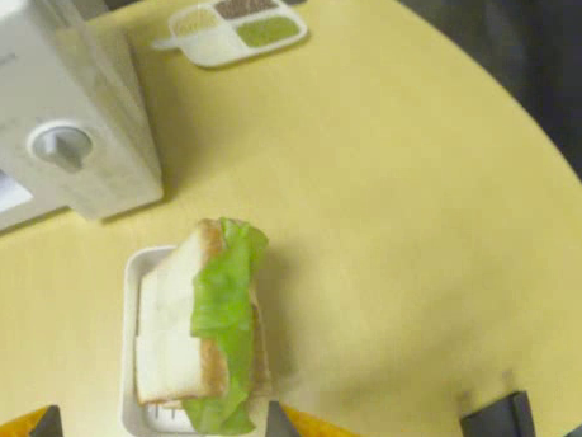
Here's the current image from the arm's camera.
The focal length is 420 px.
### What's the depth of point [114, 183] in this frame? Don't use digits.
Thirty centimetres

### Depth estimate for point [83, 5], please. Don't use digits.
Twenty-six centimetres

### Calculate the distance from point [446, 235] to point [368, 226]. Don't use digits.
Seven centimetres

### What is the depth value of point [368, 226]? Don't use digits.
Thirty-four centimetres

